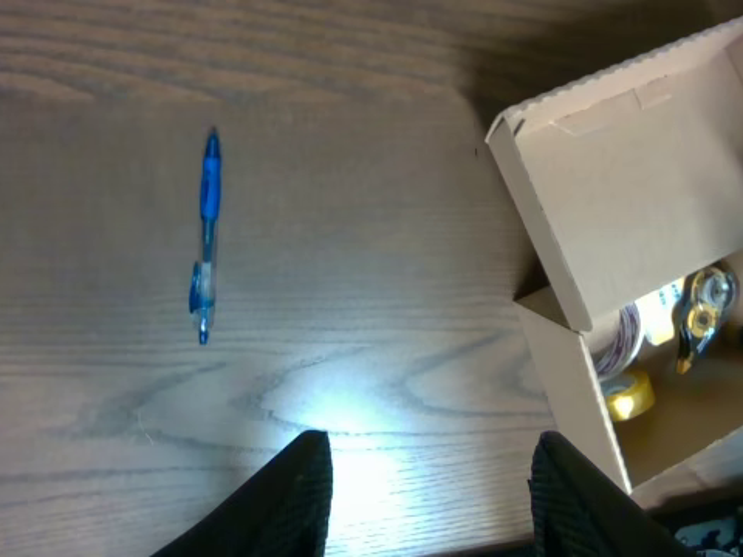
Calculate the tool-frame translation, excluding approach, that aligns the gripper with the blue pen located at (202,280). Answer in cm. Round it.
16 centimeters to the left and 8 centimeters down
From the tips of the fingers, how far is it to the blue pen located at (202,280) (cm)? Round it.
roughly 30 centimeters
